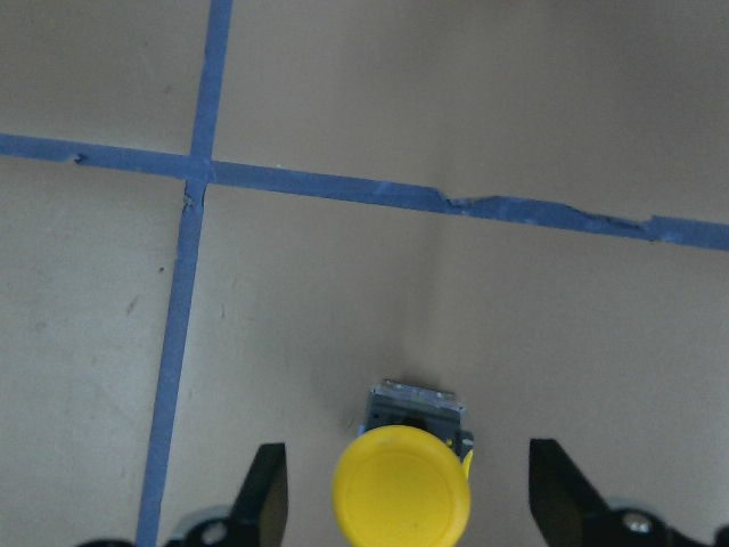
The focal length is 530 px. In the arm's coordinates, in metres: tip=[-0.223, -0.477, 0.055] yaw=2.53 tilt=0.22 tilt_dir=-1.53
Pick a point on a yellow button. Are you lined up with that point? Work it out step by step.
Yellow button: at (401, 494)
Where the gripper would land: (405, 464)
Error right in the picture ≈ 0.000 m
Error up in the picture ≈ -0.004 m
Picture right, in the arm's axes = (cos(yaw), sin(yaw)) = (cos(2.53), sin(2.53)) = (-0.819, 0.574)
Picture up, in the arm's axes = (-sin(yaw), cos(yaw)) = (-0.574, -0.819)
Move = error right × picture right + error up × picture up = 0.000 × (-0.819, 0.574) + (-0.004) × (-0.574, -0.819) = (0.002, 0.003) m
Goal = tip + move = (-0.223, -0.477) + (0.002, 0.003) = (-0.221, -0.474) m
Distance to move = √(0.002² + 0.003²) = 0.004 m
Lined up (within 0.02 m)? 0.004 < 0.02, so yes
